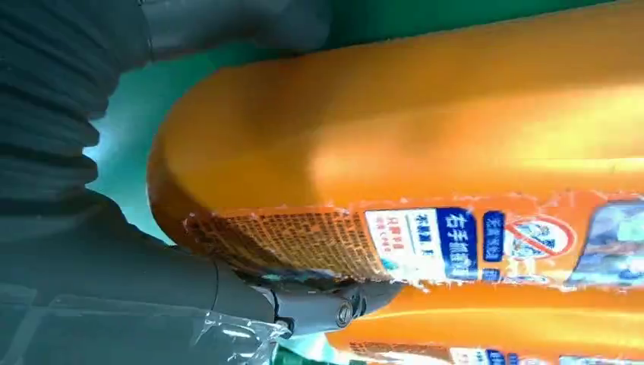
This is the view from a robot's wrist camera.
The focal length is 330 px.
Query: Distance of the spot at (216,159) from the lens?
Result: About 10 centimetres.
